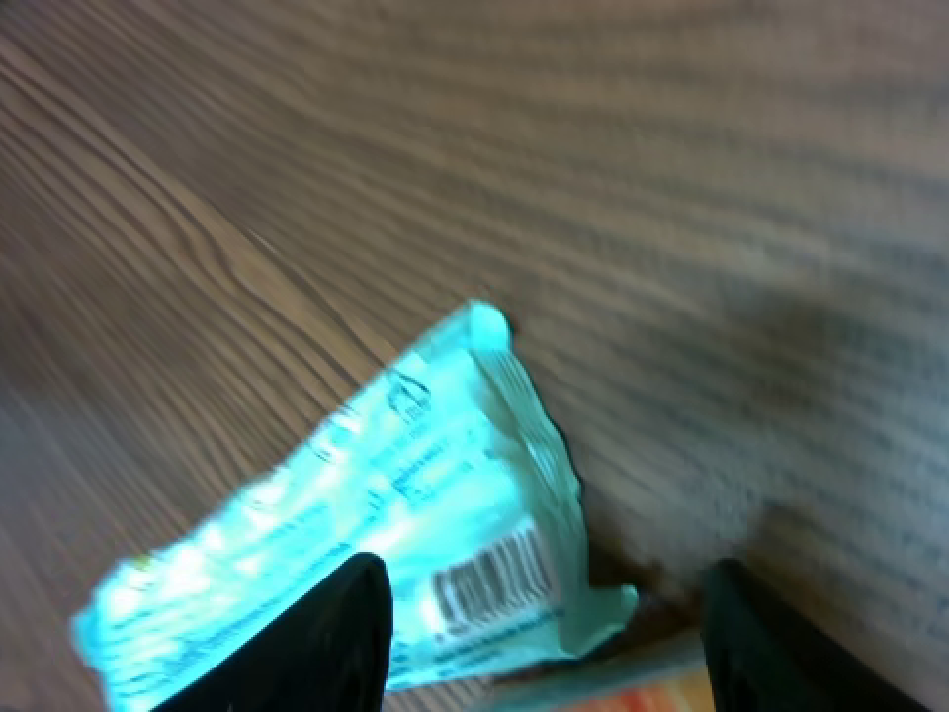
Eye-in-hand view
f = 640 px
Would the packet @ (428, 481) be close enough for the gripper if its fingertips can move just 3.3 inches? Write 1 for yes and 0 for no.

1

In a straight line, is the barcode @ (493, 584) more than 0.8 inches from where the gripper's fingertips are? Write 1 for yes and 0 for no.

1

